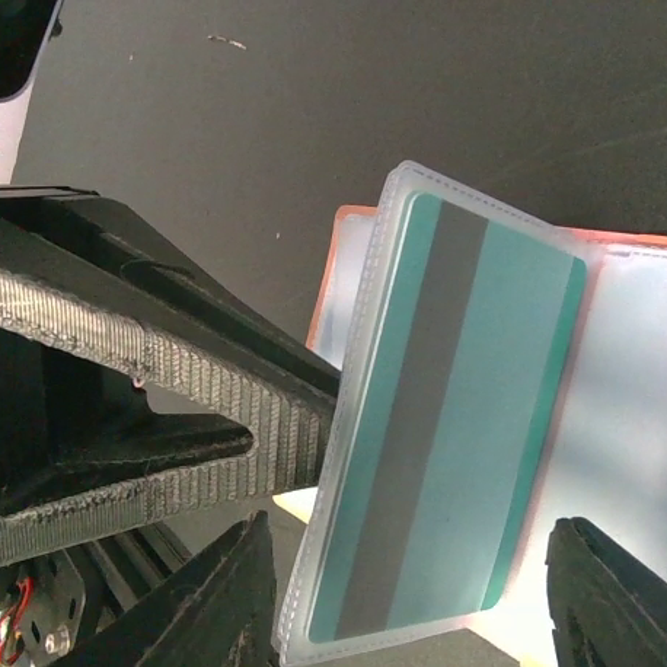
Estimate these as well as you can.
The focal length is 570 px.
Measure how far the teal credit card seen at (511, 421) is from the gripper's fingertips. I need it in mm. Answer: 41
